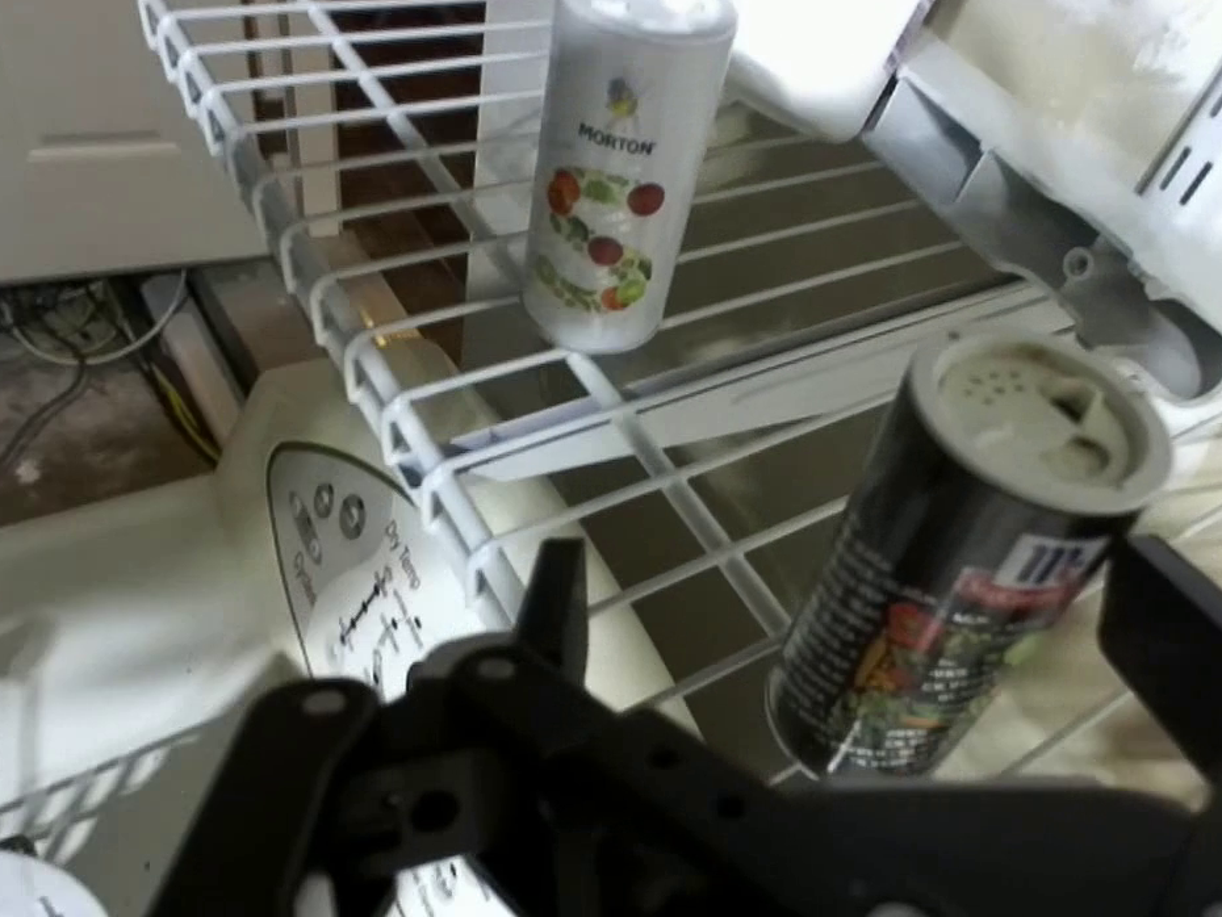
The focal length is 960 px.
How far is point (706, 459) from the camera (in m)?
0.26
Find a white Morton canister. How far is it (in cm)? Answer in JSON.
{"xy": [644, 25], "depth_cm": 21.2}
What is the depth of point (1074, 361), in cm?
15.4
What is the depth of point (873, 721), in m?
0.17
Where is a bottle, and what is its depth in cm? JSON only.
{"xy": [831, 21], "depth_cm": 32.3}
